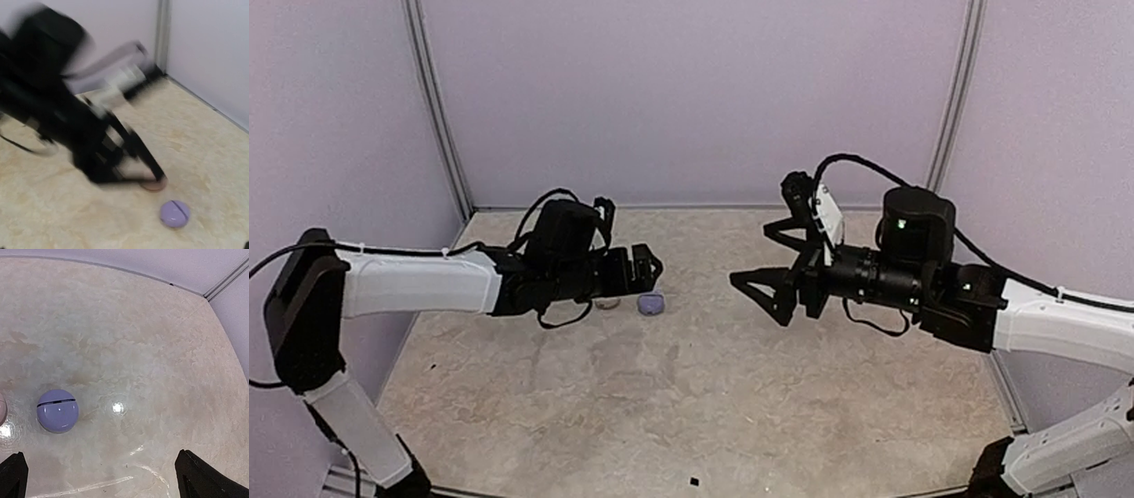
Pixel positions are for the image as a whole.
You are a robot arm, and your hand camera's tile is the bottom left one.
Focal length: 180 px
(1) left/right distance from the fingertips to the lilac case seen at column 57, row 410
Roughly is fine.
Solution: left 5 cm
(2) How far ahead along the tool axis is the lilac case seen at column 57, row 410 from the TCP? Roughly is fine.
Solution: 10 cm
